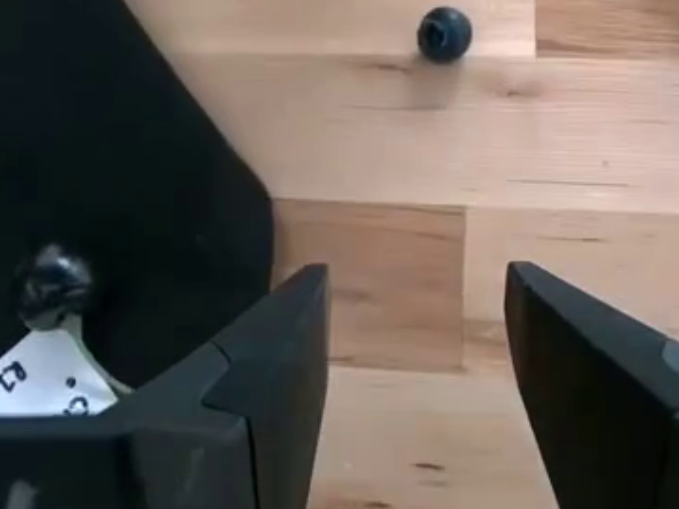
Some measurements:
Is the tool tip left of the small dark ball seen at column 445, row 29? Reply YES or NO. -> YES
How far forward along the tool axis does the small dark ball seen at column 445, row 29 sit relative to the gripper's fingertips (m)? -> The small dark ball seen at column 445, row 29 is 0.077 m ahead.
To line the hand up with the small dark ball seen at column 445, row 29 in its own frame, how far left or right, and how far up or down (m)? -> The alignment correction needed for the small dark ball seen at column 445, row 29 in the gripper frame is 0.011 m right and 0.036 m up.
